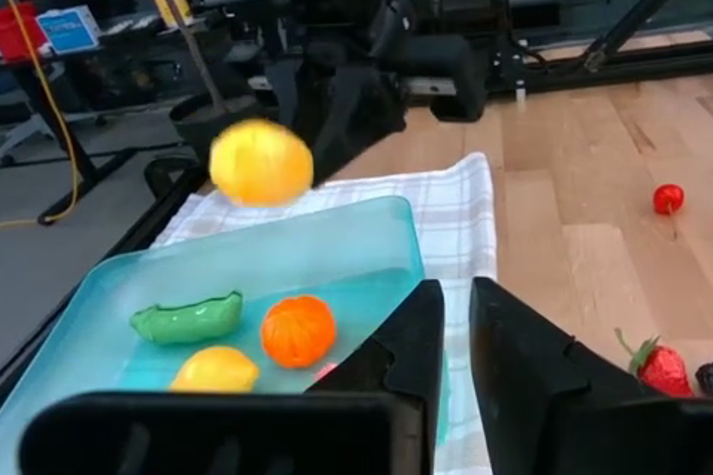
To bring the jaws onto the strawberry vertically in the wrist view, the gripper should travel 12 cm down.
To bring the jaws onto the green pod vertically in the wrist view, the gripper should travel 14 cm down.
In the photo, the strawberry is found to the right of the gripper.
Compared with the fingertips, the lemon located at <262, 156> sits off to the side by 8 cm to the left.
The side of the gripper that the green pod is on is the left.
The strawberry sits 27 cm from the camera.
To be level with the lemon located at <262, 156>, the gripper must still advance 13 cm.
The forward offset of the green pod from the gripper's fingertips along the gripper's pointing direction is 22 cm.
